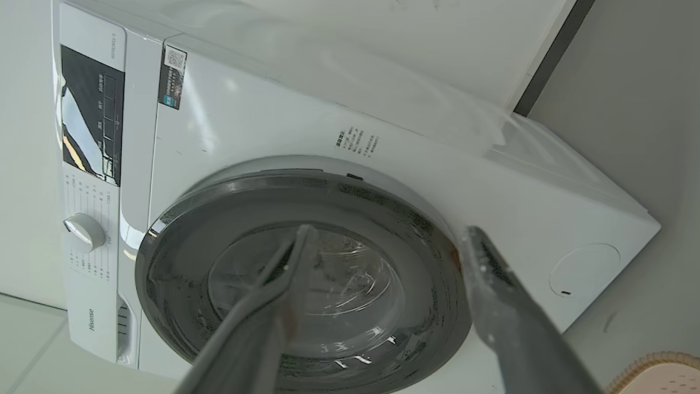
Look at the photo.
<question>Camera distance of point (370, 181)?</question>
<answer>44.1 centimeters</answer>
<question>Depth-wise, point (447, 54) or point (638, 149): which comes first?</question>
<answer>point (638, 149)</answer>
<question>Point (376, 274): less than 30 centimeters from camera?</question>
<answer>no</answer>
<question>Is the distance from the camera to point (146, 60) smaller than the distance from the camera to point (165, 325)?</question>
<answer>yes</answer>
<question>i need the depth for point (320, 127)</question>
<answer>44.8 centimeters</answer>
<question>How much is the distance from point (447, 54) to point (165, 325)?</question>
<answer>88.7 centimeters</answer>
